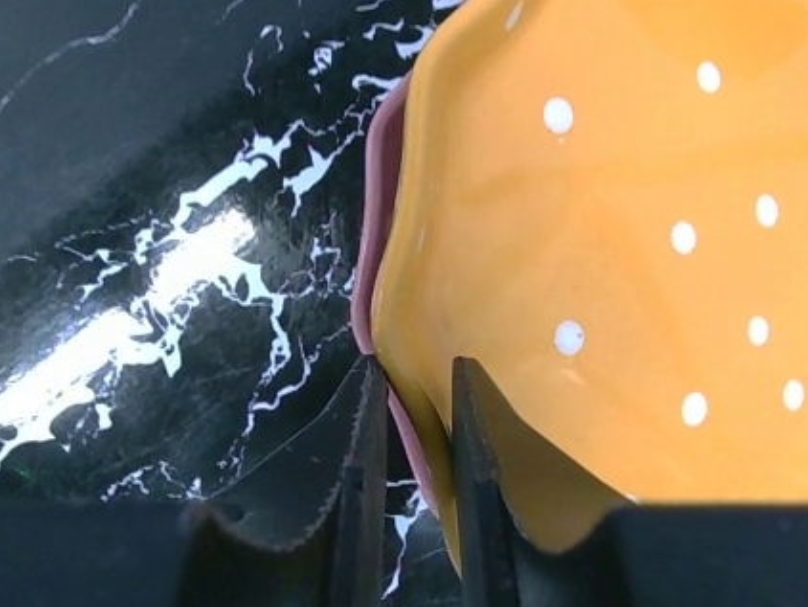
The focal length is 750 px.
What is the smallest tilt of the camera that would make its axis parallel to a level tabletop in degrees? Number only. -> 86
